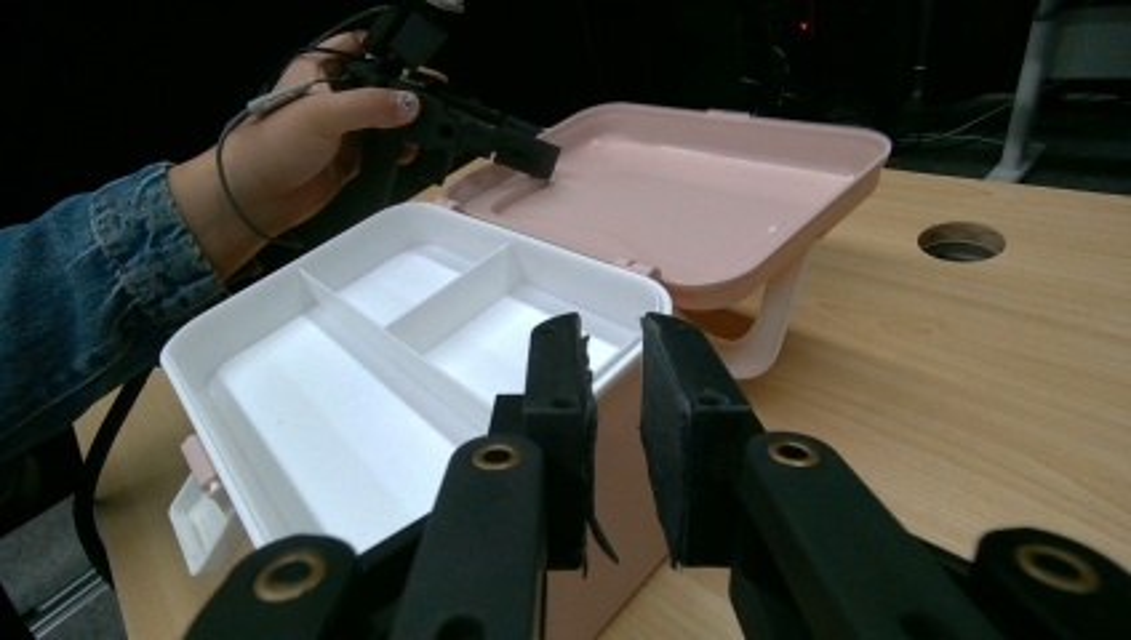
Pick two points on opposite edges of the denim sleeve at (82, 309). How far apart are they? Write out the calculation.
Physical span: about 9.9 cm
Endpoints: (40, 218), (118, 384)
Apparent span = sqrt((118 - 40)^2 + (384 - 218)^2) = 183 px
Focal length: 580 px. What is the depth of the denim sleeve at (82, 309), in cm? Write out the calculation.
Distance = focal length * physical span / apparent span = 580 * 9.9 / 183 = 31.4 cm
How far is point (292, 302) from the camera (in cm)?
31.9
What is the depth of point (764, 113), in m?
1.92
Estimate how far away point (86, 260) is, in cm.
31.1
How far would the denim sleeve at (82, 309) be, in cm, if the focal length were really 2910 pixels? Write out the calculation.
Distance = focal length * physical span / apparent span = 2910 * 9.9 / 183 = 157.4 cm
